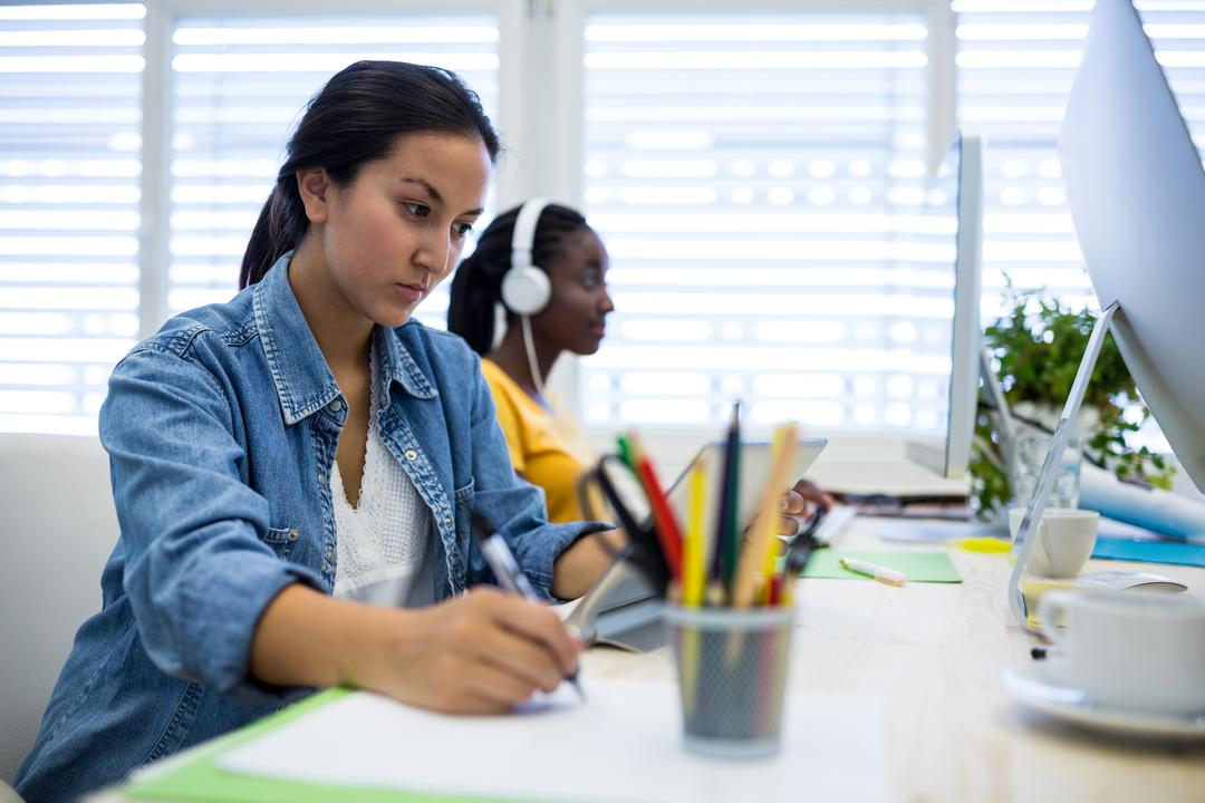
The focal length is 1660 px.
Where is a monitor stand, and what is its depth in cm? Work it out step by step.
Position in the image: (1054, 460)
Edges: (1013, 615), (1115, 301)
Span in pixels = √((1115 − 1013)² + (615 − 301)²) = 330 px
Real span ≈ 27.1 cm
Distance from the camera = focal length × real span / span in pixels = 1660 × 27.1 / 330 = 136.3 cm
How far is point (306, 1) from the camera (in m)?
3.291
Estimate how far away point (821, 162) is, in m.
3.209
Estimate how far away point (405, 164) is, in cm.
155.2
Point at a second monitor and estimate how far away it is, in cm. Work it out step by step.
Position in the image: (963, 273)
Edges: (951, 479), (961, 132)
Span in pixels = √((961 − 951)² + (479 − 132)²) = 347 px
Real span ≈ 37.6 cm
Distance from the camera = focal length × real span / span in pixels = 1660 × 37.6 / 347 = 179.9 cm
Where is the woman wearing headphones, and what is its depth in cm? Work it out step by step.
Position in the image: (546, 329)
Edges: (495, 221), (582, 516)
Span in pixels = √((582 − 495)² + (516 − 221)²) = 308 px
Real span ≈ 46.7 cm
Distance from the camera = focal length × real span / span in pixels = 1660 × 46.7 / 308 = 251.7 cm
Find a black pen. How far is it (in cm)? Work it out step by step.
Position in the image: (510, 571)
Edges: (473, 511), (585, 698)
Span in pixels = √((585 − 473)² + (698 − 511)²) = 218 px
Real span ≈ 13.8 cm
Distance from the camera = focal length × real span / span in pixels = 1660 × 13.8 / 218 = 105.1 cm
